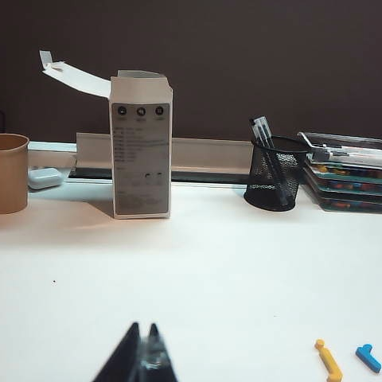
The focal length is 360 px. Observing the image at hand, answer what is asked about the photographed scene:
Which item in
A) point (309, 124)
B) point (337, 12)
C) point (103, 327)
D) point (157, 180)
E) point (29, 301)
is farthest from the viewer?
point (309, 124)

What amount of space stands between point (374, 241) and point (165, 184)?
0.972 feet

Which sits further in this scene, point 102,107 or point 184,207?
point 102,107

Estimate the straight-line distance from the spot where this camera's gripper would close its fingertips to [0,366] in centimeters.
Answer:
24.5

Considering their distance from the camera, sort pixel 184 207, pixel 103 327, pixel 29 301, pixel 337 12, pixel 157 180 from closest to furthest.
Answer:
pixel 103 327
pixel 29 301
pixel 157 180
pixel 184 207
pixel 337 12

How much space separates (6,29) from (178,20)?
0.297 meters

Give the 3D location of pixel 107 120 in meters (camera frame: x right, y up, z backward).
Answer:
(-0.163, 0.138, -0.705)

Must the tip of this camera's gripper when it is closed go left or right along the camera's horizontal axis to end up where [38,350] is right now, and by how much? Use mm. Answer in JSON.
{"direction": "left", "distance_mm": 112}

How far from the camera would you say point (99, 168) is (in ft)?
2.166

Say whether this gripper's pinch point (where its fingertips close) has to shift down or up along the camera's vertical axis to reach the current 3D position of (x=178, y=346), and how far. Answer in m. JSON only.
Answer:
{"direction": "down", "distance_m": 0.095}

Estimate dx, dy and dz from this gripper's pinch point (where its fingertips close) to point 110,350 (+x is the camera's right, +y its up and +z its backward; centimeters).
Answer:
(-5.5, -9.5, -20.5)

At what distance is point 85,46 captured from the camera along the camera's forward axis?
645 mm

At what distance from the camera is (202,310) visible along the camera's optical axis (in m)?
0.351

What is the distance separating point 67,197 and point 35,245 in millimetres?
131

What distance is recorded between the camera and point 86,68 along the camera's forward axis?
0.660m

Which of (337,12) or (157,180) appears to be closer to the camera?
(157,180)

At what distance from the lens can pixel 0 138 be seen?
495 mm

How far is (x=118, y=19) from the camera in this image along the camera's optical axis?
633 millimetres

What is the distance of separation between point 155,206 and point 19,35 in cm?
40.6

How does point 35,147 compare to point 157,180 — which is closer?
point 157,180

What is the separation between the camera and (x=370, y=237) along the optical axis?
20.42 inches

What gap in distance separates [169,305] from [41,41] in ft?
1.736

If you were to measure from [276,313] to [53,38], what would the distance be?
57.8cm

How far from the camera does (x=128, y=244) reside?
44.4 centimetres

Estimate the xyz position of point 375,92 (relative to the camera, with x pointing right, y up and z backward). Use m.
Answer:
(0.368, 0.197, -0.741)

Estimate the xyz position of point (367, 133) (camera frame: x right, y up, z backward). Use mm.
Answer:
(372, 121, -778)

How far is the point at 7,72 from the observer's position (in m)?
0.649
